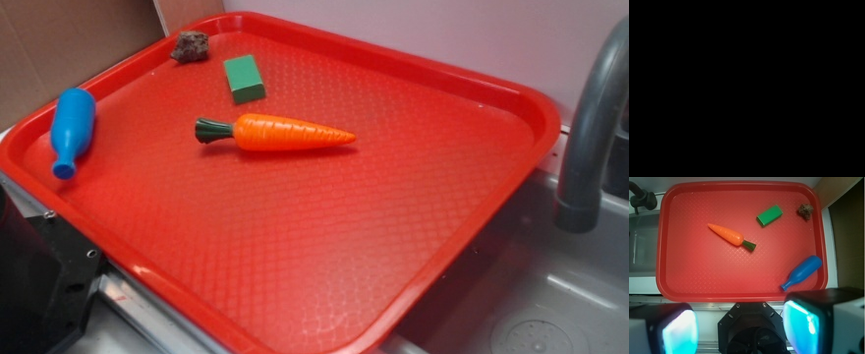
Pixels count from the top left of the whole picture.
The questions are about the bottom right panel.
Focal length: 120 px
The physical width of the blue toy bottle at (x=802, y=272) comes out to 3.5 cm.
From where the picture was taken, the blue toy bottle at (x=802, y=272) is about 27.3 cm away.
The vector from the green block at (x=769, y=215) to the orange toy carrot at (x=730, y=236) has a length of 10.9 cm.
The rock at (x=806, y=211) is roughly 3.4 cm across.
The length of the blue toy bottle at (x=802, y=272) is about 10.9 cm.
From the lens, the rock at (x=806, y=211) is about 28.6 cm away.
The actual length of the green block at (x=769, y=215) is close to 6.4 cm.
